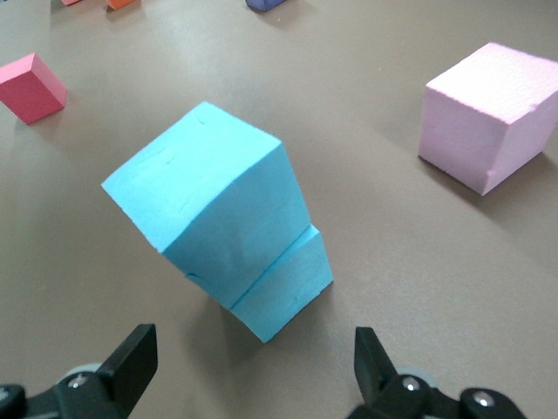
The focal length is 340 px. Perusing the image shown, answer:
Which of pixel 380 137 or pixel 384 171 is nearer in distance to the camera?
pixel 384 171

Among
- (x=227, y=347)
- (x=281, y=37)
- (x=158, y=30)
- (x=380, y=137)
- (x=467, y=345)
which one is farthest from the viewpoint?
(x=158, y=30)

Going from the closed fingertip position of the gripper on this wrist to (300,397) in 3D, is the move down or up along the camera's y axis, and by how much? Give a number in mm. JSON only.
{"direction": "down", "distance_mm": 44}

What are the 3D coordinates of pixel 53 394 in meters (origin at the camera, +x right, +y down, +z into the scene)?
(-0.068, 0.055, 0.100)

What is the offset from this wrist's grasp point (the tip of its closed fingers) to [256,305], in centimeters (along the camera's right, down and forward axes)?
(-0.2, -1.1, 1.3)

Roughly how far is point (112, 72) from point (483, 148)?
20.40 inches

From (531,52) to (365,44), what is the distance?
0.522 ft

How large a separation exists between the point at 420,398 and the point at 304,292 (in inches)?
4.35

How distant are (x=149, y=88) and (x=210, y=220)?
399mm

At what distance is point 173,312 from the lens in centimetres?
23.9

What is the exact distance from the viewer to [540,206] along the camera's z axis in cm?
21.7

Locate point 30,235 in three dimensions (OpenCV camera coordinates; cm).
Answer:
(-24.8, 2.4, 32.9)

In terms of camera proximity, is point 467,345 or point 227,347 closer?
point 467,345

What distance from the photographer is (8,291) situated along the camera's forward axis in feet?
0.96

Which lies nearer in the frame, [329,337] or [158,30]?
[329,337]

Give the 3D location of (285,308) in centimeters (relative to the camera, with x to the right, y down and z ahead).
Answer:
(0.3, 5.8, 20.0)

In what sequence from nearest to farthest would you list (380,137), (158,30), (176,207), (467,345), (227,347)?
(176,207), (467,345), (227,347), (380,137), (158,30)

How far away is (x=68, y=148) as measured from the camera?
1.344ft

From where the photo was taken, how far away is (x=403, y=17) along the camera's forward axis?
396 millimetres

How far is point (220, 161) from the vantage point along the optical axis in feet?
0.41

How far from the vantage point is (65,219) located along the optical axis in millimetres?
330

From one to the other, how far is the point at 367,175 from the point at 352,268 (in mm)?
83

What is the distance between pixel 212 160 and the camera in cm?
12.6

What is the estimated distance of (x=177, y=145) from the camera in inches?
5.38

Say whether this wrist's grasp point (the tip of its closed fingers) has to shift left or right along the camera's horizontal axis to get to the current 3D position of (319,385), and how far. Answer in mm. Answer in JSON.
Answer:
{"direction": "right", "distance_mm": 32}

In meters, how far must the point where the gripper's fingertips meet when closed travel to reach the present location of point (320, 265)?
0.06

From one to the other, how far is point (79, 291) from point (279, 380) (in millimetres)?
182
